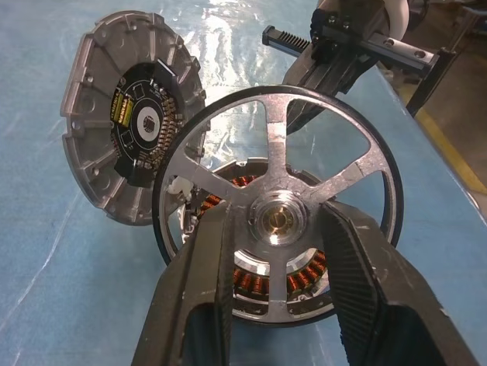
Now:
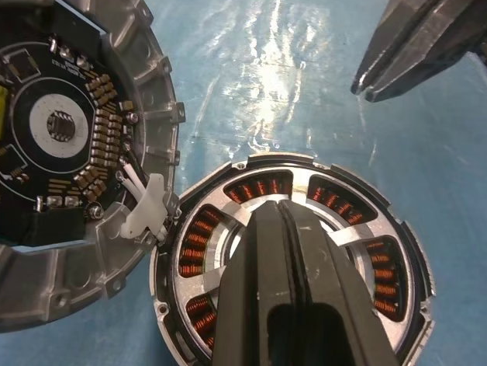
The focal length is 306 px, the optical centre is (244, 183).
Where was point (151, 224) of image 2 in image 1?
[184, 190]
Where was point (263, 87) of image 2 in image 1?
hidden
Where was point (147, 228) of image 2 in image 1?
[182, 191]
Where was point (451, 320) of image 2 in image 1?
hidden
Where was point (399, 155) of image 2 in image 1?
[332, 145]
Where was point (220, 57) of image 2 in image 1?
hidden
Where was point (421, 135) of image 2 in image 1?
[346, 131]
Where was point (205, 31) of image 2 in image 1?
hidden
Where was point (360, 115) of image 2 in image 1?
hidden
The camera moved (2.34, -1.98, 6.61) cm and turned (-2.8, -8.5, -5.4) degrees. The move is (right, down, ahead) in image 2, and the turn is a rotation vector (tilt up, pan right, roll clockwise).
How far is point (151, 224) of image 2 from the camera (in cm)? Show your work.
Same point in image 1: (184, 190)
Lens distortion: small
Without the rotation = (184, 190) rotated by (2.8, 8.5, 5.4) degrees = (230, 172)
Parallax in x = 230 − 151 = 79 px
Pixels from centre = 230 − 244 = -14 px
Depth = (focal length × move right − pixels from centre × move ahead) / parallax = (306 × 2.34 − (-14) × 6.61) / 79 = (716.04 − (-92.54)) / 79 = 808.58 / 79 = 10.2 cm
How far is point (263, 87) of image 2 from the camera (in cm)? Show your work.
Same point in image 1: hidden, so can't triangulate
Estimated depth ≈ 22.5 cm
